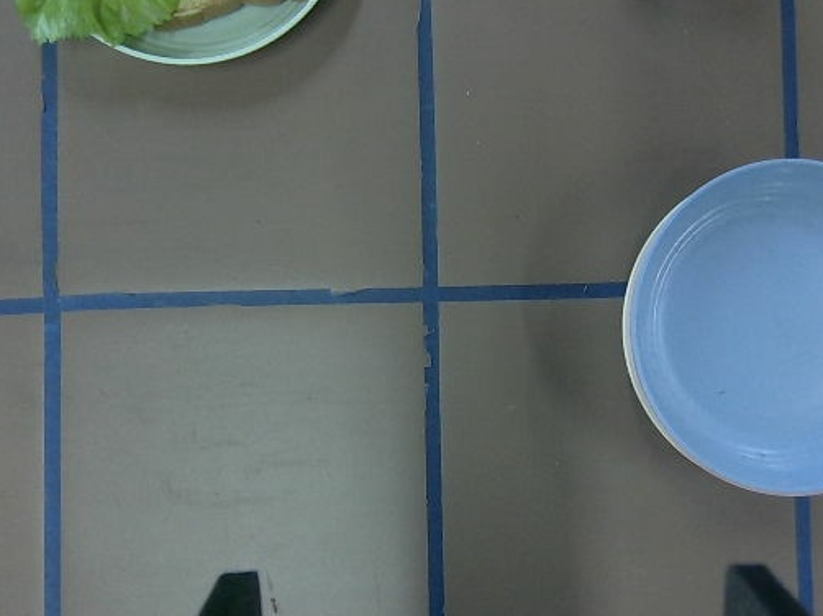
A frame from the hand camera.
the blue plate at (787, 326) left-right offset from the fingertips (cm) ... right by 21.9
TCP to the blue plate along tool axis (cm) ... 34.1
